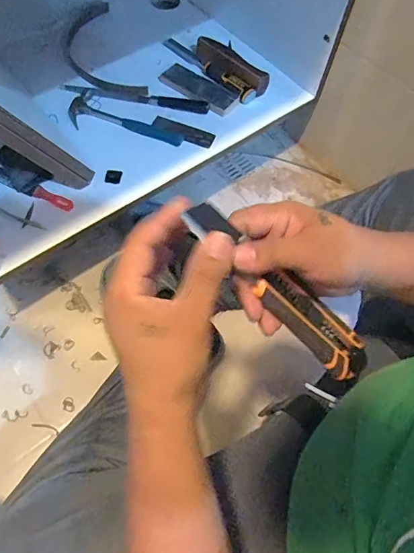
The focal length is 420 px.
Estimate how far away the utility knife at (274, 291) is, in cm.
35.3
